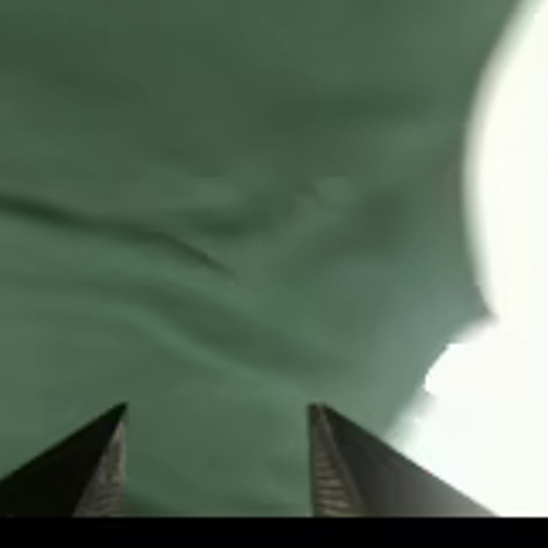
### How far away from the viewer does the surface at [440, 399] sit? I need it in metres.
0.308

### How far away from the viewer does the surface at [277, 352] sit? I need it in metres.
0.302

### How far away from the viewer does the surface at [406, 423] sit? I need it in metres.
0.317

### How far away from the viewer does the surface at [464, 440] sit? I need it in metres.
0.320

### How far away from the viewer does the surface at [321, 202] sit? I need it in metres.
0.261

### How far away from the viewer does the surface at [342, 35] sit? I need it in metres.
0.228

